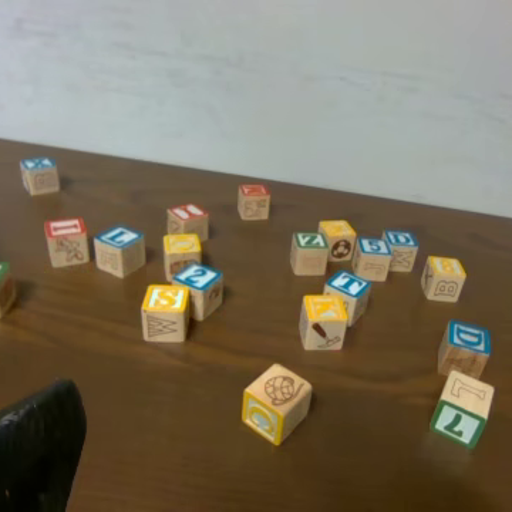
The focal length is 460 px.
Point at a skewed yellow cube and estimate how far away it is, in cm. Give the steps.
Position in the image: (278, 393)
Opposite edges: (254, 430), (296, 374)
Span in pixels = sqrt((296 - 254)^2 + (430 - 374)^2) = 70 px
Actual span ≈ 4.2 cm
Depth = focal length * actual span / span in pixels = 460 * 4.2 / 70 = 27.6 cm
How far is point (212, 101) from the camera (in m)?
0.577
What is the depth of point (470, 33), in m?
0.518
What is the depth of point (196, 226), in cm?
44.8
